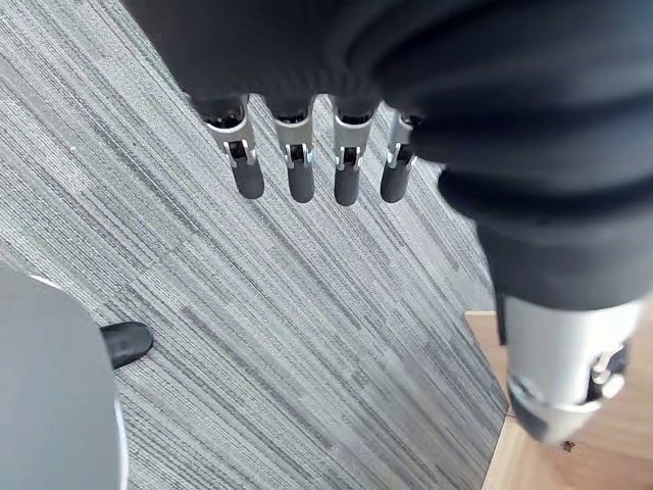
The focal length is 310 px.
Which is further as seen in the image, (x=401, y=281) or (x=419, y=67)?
(x=401, y=281)

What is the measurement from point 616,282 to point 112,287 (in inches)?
24.13

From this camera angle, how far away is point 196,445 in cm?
53.5

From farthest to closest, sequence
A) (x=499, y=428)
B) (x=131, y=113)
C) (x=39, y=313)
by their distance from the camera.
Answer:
(x=499, y=428) > (x=131, y=113) > (x=39, y=313)

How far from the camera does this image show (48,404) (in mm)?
161

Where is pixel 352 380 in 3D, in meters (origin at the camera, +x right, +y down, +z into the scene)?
(0.039, 0.300, 0.734)

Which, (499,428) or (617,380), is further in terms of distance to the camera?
(499,428)

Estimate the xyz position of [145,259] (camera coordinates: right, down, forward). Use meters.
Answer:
(-0.329, 0.010, 0.533)

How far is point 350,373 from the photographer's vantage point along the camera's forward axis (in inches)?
28.88

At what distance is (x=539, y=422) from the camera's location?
0.246 ft

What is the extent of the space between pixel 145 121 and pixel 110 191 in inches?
5.67

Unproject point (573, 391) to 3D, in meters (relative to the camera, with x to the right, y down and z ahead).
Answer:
(0.049, 0.028, 0.064)

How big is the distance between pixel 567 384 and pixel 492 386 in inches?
46.51

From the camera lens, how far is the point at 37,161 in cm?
47.4

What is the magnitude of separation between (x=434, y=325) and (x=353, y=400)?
0.348m

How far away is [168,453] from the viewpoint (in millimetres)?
511

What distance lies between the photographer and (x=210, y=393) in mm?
560

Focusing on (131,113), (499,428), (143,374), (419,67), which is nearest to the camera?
(419,67)

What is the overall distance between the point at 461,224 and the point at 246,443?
0.929 meters

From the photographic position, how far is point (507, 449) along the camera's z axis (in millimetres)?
964

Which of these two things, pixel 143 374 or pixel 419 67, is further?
pixel 143 374

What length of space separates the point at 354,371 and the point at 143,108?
2.283 feet

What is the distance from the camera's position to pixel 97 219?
506 millimetres
